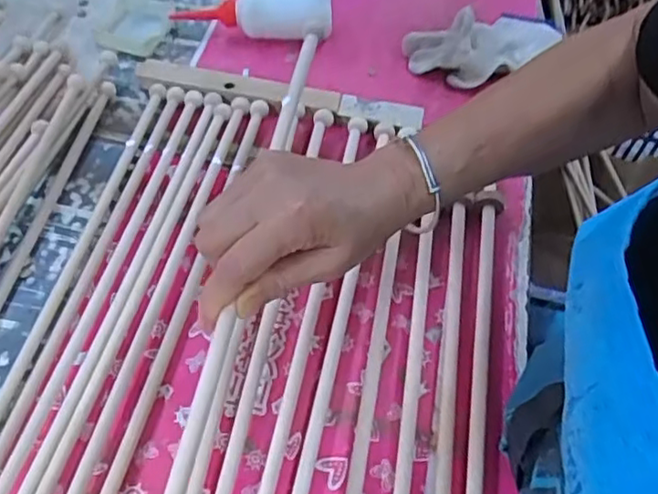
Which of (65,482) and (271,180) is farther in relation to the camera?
(65,482)

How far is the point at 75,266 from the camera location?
0.51m

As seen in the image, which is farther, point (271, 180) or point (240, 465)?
point (240, 465)

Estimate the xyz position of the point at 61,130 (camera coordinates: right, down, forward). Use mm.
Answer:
(-256, -112, 591)

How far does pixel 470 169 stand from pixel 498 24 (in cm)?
35.0

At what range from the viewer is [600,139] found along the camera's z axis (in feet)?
1.47

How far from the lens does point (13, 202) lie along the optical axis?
0.55m

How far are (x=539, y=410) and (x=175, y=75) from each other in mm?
466

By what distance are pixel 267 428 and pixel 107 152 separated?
1.027 feet

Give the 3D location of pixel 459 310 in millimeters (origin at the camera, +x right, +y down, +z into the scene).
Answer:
(101, 50, 515)

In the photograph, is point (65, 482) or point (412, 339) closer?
point (65, 482)

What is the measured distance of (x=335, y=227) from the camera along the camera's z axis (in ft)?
1.20

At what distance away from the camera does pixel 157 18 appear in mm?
729

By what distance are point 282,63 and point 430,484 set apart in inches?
17.56

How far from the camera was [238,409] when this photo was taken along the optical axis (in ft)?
1.48

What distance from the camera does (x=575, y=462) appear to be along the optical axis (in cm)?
28.4

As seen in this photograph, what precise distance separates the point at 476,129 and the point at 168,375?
0.909 feet

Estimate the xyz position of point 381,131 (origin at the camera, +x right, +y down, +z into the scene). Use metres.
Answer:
(0.047, -0.109, 0.606)

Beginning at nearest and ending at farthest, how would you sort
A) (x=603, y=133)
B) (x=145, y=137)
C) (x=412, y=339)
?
(x=603, y=133)
(x=412, y=339)
(x=145, y=137)

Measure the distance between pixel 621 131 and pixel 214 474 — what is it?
1.176 feet

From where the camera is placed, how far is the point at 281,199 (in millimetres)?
353

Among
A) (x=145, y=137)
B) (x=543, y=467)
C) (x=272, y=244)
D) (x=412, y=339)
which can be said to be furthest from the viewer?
(x=145, y=137)

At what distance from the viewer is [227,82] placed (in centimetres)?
63.0
